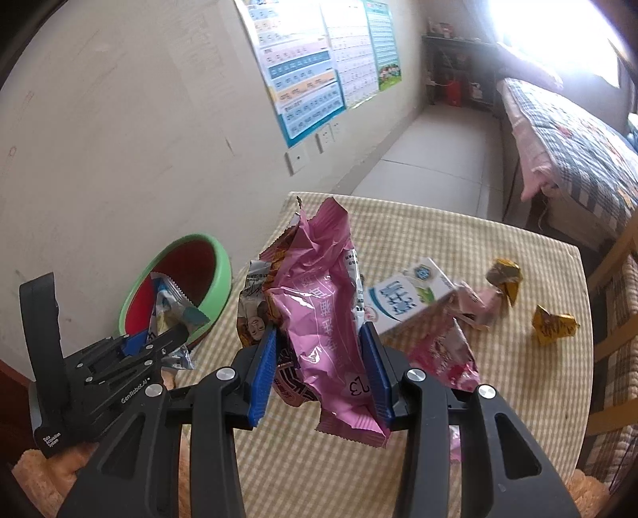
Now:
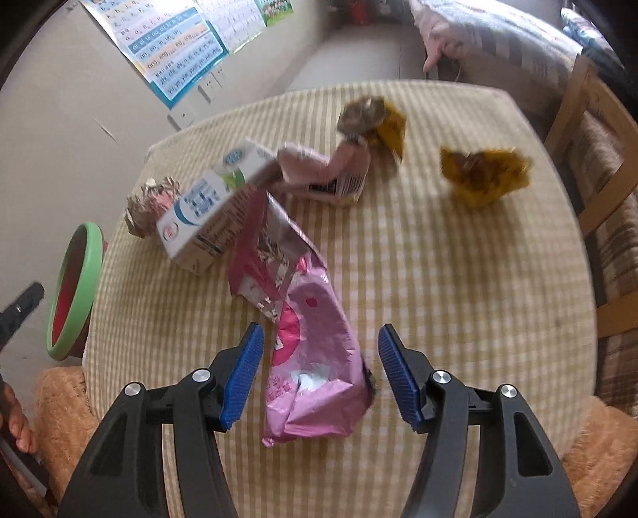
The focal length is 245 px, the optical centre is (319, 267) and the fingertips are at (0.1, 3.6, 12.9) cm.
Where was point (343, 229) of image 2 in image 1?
[475, 345]
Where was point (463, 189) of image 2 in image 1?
[539, 332]
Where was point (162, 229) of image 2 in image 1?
[359, 308]
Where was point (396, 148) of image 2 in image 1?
[511, 296]
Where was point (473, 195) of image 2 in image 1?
[544, 337]
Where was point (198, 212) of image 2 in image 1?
[397, 310]
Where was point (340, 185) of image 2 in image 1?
[480, 316]
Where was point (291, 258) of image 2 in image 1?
[455, 360]
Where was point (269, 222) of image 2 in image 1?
[449, 336]
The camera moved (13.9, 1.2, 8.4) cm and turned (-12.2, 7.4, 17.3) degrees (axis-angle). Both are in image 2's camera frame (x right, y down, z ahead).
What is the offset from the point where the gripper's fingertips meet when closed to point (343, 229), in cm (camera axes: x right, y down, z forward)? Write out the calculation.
In image 1: (475, 345)
Lens distortion: too large to triangulate
Depth ~ 17.0 cm
Right of the camera = (x - centre x) * depth / focal length = (343 - 319) * 17.0 / 245 = 1.7 cm
Down from the camera = (y - centre y) * depth / focal length = (229 - 267) * 17.0 / 245 = -2.6 cm
From the fingertips = (right, down, depth) - fingertips = (1.7, -2.6, 17.0) - (0.1, 3.6, 12.9) = (1.6, -6.2, 4.1) cm
Is that point where the fingertips would close? no
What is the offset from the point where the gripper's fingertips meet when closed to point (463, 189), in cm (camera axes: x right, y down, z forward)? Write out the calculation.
In image 1: (539, 332)
Lens distortion: too large to triangulate
Depth ~ 14.6 cm
Right of the camera ~ 10.2 cm
Down from the camera ~ -5.5 cm
From the fingertips = (right, down, depth) - fingertips = (10.2, -5.5, 14.6) - (0.1, 3.6, 12.9) = (10.1, -9.1, 1.7) cm
Is that point where the fingertips would close? no
